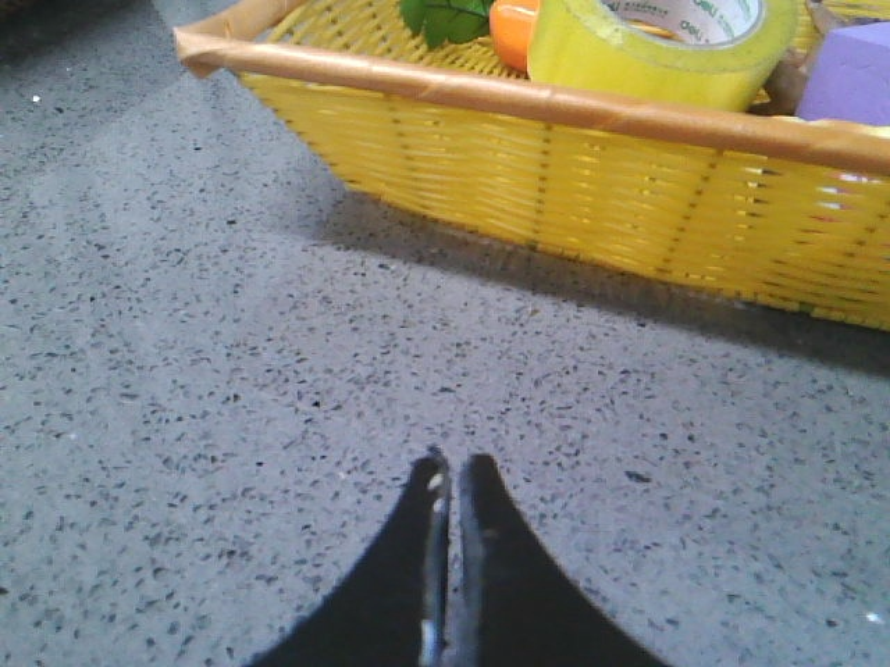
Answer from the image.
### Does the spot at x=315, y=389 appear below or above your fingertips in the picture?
above

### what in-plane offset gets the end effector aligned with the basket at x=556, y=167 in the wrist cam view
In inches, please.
right: 1.2 inches, then up: 1.7 inches

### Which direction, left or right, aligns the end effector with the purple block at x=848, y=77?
right

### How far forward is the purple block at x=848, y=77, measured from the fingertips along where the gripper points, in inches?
about 8.0 inches

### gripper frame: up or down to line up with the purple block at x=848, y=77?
up

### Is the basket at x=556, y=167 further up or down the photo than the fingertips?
up

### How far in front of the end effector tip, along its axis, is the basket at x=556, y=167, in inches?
about 3.9 inches

